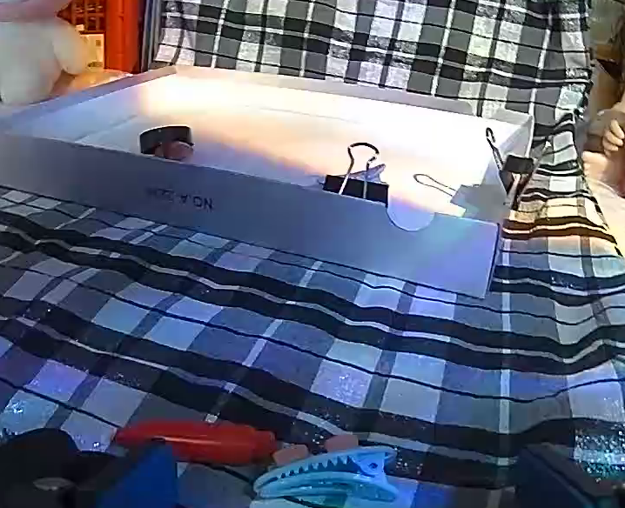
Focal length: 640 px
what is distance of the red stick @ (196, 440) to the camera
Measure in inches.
About 7.0 inches.

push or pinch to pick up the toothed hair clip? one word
Pinch

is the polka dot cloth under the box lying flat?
it's plaid, not polka dot, and a bit wrinkled

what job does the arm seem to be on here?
sorting small items into a box

